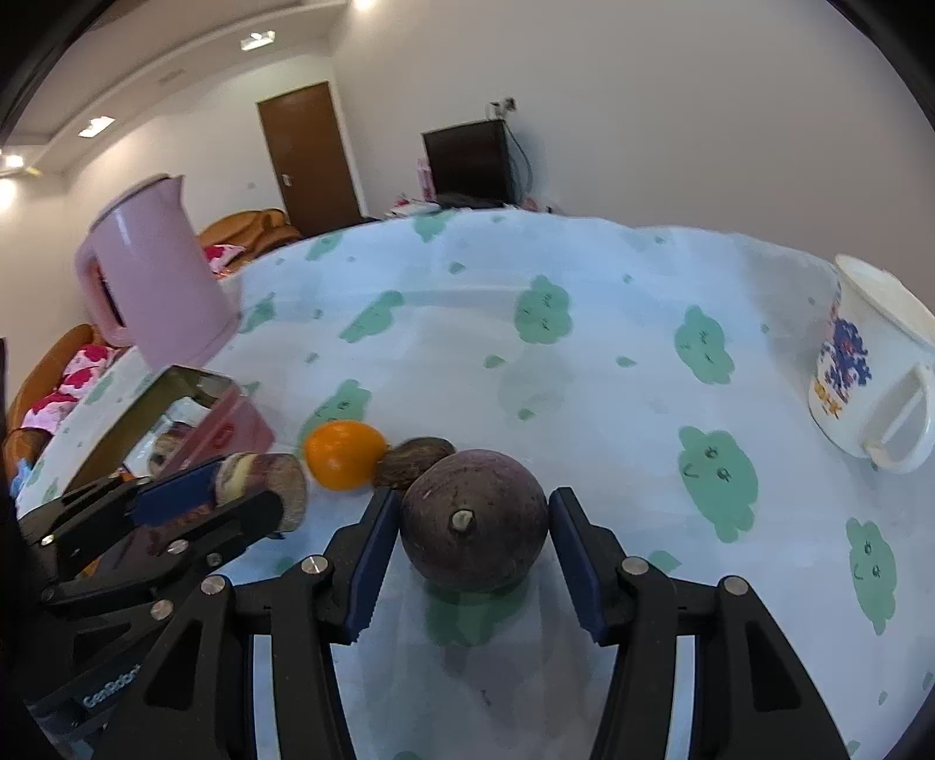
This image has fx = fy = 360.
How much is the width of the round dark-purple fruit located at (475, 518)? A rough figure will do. ~2 inches
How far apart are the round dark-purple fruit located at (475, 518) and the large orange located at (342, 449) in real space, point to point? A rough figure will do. ~3 inches
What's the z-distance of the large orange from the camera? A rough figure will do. ~6 inches
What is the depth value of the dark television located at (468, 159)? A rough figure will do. ~61 inches
